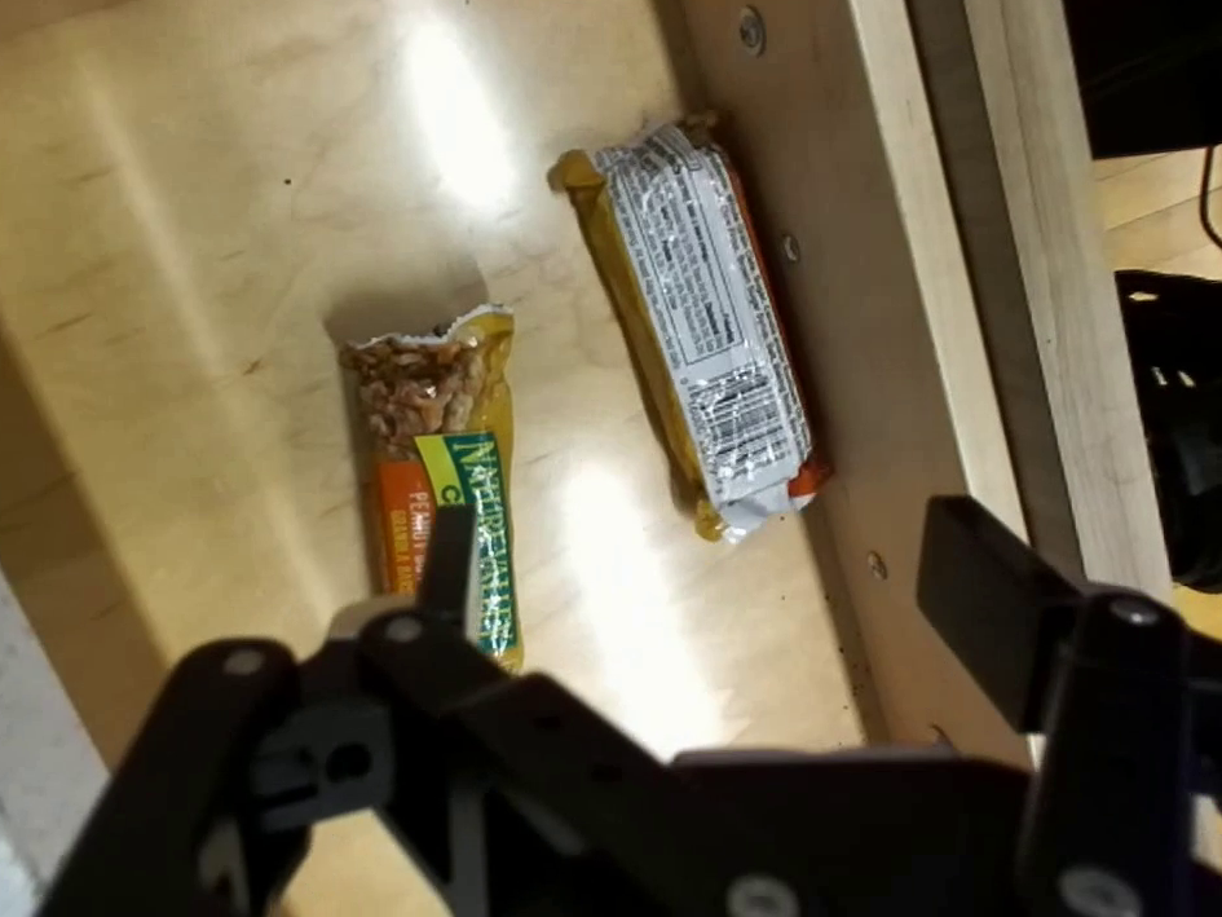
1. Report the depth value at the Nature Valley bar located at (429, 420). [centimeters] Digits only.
26.3
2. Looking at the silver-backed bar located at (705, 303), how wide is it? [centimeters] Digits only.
4.4
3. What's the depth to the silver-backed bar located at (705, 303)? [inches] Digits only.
10.6
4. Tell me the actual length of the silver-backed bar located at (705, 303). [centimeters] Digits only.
12.3
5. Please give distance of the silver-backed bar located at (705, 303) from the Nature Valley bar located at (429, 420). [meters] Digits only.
0.085
